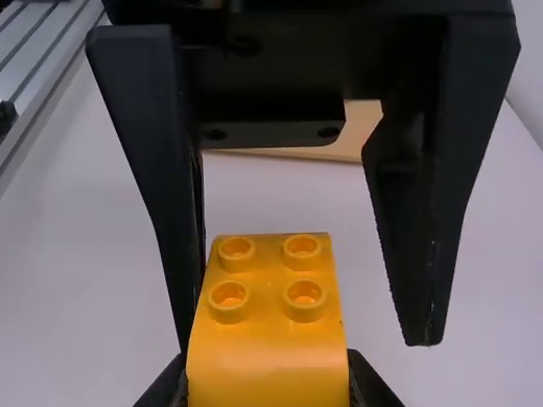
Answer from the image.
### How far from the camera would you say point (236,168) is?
Roughly 18.7 inches.

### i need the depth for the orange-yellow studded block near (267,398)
It's roughly 2.9 inches from the lens.

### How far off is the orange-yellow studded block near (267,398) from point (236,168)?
My estimate is 16.2 inches.

